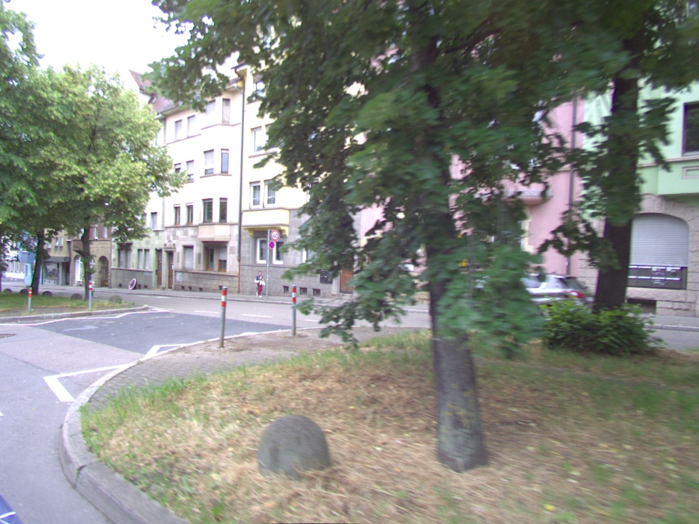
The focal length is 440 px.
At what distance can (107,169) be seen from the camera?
15978 mm

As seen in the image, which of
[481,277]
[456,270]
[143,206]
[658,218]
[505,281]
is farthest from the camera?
[143,206]

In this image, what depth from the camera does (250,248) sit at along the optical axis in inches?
1065

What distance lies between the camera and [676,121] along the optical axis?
3.24 meters

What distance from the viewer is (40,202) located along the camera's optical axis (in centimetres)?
1715

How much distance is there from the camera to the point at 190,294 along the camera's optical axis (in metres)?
31.3

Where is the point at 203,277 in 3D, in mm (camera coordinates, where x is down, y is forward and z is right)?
(1021, 29990, -10318)

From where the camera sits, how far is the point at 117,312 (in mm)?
14435

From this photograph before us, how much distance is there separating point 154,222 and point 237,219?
36.4 feet

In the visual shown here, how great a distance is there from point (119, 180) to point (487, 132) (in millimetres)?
16430

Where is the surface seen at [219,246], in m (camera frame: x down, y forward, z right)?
(-0.99, 28.98, -8.87)

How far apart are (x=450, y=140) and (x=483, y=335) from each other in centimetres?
677

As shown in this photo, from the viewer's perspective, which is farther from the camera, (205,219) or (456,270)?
(205,219)

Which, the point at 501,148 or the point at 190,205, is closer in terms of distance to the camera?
the point at 501,148

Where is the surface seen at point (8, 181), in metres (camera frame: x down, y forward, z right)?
(-2.77, 14.64, -12.15)

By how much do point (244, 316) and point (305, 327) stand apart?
4284mm

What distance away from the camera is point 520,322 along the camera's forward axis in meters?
11.1

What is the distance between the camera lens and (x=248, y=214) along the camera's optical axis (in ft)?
85.6

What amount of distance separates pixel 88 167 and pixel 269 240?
9.22 metres

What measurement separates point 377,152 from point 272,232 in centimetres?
2387

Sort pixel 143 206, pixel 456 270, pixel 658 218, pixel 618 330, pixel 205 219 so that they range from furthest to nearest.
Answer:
pixel 205 219 > pixel 143 206 > pixel 658 218 > pixel 618 330 > pixel 456 270

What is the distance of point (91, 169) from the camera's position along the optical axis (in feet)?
54.5
